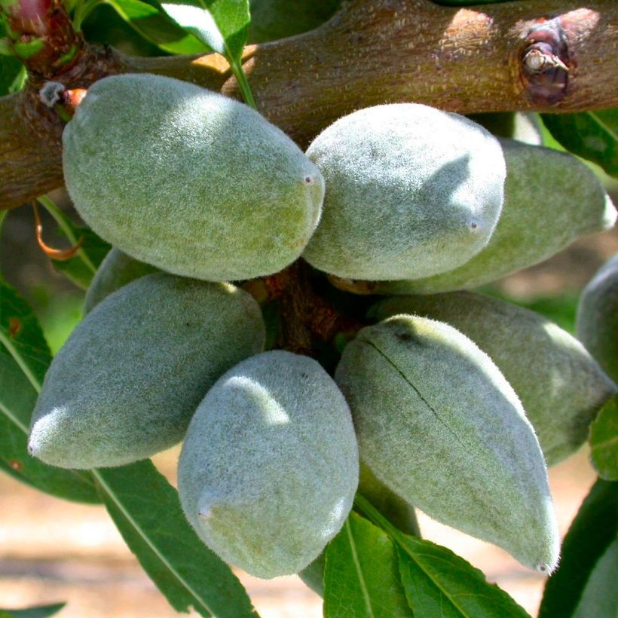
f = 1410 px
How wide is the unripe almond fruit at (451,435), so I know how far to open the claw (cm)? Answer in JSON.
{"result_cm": 2.2}
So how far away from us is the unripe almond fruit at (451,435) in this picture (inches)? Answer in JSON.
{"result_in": 7.5}
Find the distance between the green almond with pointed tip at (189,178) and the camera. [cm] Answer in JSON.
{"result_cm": 18.0}
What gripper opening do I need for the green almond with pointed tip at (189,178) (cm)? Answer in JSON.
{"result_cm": 2.4}
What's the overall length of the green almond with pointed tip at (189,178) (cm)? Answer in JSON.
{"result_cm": 3.5}
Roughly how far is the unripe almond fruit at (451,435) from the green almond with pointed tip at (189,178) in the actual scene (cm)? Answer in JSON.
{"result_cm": 5.0}
